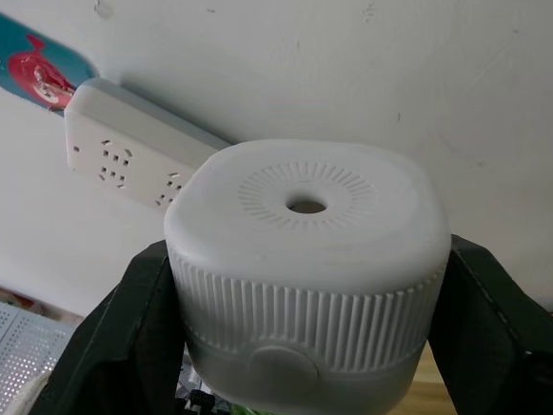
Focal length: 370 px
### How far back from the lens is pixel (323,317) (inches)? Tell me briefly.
The distance from the camera to pixel (323,317) is 2.5 in.

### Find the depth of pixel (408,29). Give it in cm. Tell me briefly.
Along the camera's viewing axis, pixel (408,29) is 14.1 cm out.

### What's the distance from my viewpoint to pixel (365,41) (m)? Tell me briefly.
Pixel (365,41) appears at a camera distance of 0.149 m.

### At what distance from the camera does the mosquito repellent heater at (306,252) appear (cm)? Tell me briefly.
From the viewpoint of this photo, the mosquito repellent heater at (306,252) is 6.5 cm away.

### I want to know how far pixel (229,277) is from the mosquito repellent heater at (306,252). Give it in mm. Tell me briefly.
Between pixel (229,277) and the mosquito repellent heater at (306,252), the distance is 14 mm.

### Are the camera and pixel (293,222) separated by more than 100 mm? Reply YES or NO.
NO

